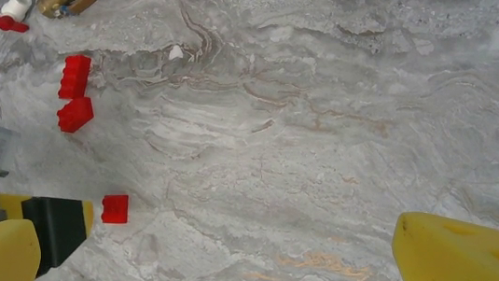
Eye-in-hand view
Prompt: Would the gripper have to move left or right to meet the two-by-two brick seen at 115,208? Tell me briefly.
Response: Should be left.

